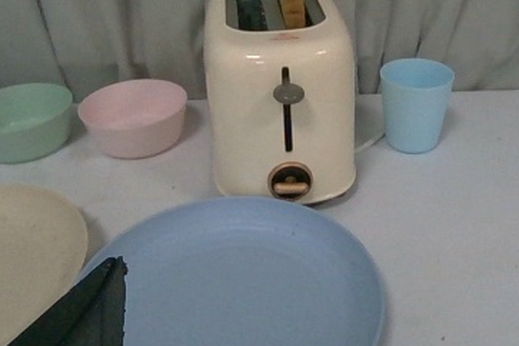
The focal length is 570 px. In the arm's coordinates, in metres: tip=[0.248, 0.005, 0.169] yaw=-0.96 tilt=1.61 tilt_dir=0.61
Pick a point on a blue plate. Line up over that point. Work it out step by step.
Blue plate: pixel (239, 313)
Where the gripper would land: below the image
Offset right in the image ≈ -0.053 m
Offset up in the image ≈ 0.235 m
Image right, in the arm's axes = (cos(yaw), sin(yaw)) = (cos(-0.96), sin(-0.96)) = (0.574, -0.819)
Image up, in the arm's axes = (-sin(yaw), cos(yaw)) = (0.819, 0.574)
Move = offset right · image right + offset up · image up = -0.053 · (0.574, -0.819) + 0.235 · (0.819, 0.574) = (0.162, 0.178) m
New position = tip + move = (0.248, 0.005) + (0.162, 0.178) = (0.410, 0.183) m
Distance to move = √(0.162² + 0.178²) = 0.241 m
Lined up to begin with (within 0.02 m)? 0.241 ≥ 0.02, so no
